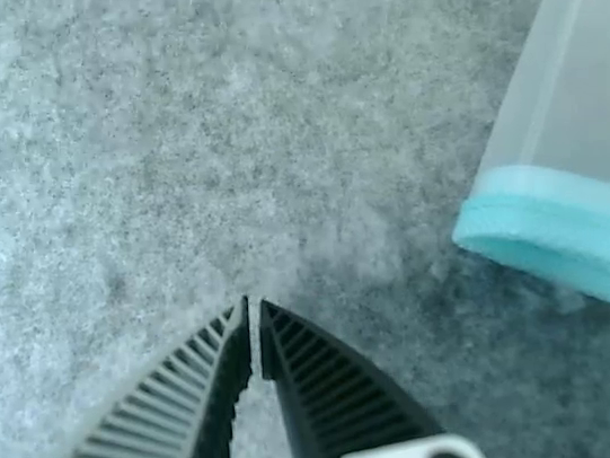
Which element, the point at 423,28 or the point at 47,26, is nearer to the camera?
the point at 423,28

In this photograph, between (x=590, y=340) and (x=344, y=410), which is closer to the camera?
(x=344, y=410)

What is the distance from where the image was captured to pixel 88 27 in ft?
0.632

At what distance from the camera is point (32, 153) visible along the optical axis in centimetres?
19.0

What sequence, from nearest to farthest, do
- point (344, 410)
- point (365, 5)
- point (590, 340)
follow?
point (344, 410)
point (590, 340)
point (365, 5)

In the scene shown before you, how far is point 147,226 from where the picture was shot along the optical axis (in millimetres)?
175

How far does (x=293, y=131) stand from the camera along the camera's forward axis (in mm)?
167

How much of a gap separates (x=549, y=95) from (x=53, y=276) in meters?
0.170

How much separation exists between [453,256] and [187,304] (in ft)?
0.282

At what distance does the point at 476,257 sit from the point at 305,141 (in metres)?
0.064

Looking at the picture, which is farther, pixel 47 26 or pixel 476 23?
pixel 47 26

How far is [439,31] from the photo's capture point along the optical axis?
161 mm

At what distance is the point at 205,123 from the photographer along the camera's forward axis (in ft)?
0.575

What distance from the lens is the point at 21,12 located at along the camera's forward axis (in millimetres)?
201

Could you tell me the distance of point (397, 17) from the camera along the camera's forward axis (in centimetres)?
16.5

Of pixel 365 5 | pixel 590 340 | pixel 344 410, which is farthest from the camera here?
pixel 365 5

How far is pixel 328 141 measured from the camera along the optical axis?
164mm

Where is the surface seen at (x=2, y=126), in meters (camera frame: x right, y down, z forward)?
(-0.115, -0.039, 0.195)

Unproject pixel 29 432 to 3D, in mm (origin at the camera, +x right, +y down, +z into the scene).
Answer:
(-95, 70, 174)

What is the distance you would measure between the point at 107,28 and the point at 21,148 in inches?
2.17

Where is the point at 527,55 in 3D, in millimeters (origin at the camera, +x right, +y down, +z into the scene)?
(65, -51, 152)

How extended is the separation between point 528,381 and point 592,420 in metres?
0.018
